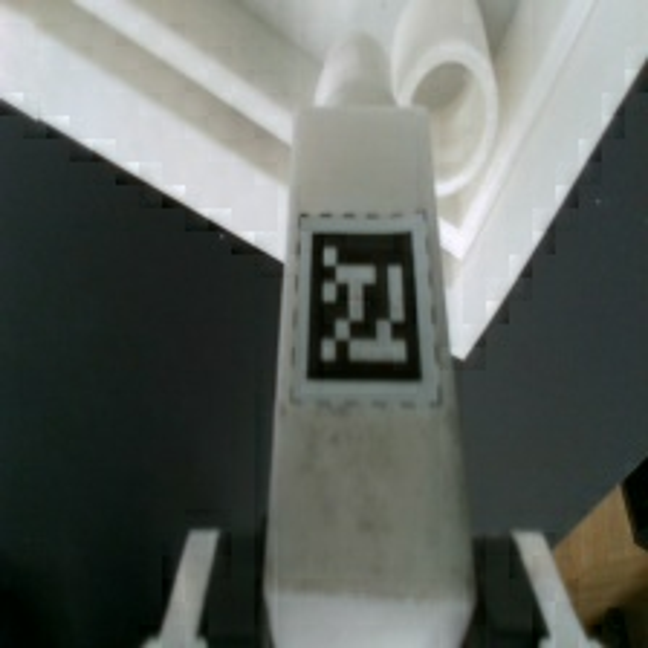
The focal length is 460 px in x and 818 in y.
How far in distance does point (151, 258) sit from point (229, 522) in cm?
13.9

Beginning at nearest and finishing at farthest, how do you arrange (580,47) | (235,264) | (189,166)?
(580,47) → (189,166) → (235,264)

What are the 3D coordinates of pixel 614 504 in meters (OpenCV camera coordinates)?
(0.797, 0.291, 1.277)

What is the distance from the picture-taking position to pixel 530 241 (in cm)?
16.5

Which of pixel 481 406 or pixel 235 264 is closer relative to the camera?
pixel 235 264

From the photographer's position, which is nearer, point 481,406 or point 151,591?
point 481,406

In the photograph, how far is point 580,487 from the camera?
0.921ft

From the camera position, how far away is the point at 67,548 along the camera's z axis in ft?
1.131

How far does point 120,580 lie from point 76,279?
7.52 inches

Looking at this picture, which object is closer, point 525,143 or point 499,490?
point 525,143

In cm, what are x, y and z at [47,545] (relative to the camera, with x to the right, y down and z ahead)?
(-21.0, 9.5, 34.3)

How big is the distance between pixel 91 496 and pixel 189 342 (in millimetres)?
128

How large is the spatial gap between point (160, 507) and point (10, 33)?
0.210m

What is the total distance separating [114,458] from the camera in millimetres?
291

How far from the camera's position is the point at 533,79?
0.462 ft

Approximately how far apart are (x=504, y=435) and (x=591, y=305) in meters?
0.065

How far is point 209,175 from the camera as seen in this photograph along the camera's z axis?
163 mm

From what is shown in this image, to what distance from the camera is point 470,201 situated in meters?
0.164

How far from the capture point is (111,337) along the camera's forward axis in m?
0.243

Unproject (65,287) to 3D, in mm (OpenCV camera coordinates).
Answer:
(-132, -9, 230)

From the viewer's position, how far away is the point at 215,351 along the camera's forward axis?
0.801ft

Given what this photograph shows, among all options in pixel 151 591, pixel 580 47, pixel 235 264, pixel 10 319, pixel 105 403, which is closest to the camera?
pixel 580 47

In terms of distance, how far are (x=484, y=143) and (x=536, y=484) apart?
0.584 ft
